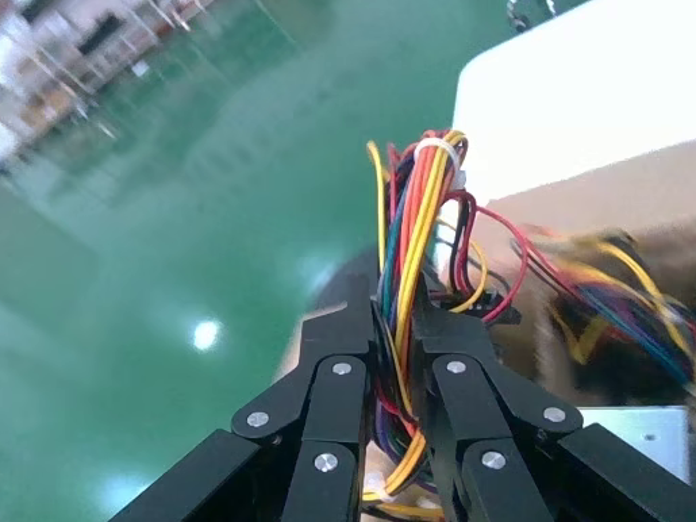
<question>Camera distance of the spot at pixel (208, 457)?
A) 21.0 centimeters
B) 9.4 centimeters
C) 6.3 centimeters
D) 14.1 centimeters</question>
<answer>B)</answer>
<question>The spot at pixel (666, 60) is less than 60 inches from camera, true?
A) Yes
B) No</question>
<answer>A)</answer>
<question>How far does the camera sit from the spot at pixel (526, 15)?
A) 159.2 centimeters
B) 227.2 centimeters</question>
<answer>B)</answer>
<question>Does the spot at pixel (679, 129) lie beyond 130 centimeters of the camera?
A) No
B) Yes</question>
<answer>A)</answer>
